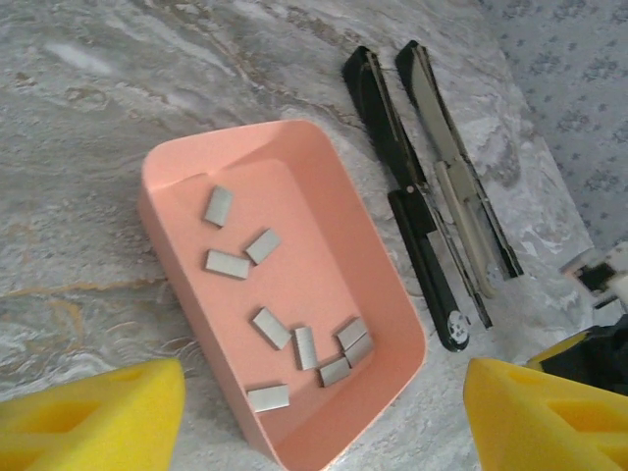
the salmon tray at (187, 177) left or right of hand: Left.
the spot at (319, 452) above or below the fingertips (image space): Below.
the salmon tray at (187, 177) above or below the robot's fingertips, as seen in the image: Above.
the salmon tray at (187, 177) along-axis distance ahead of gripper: 6 inches.
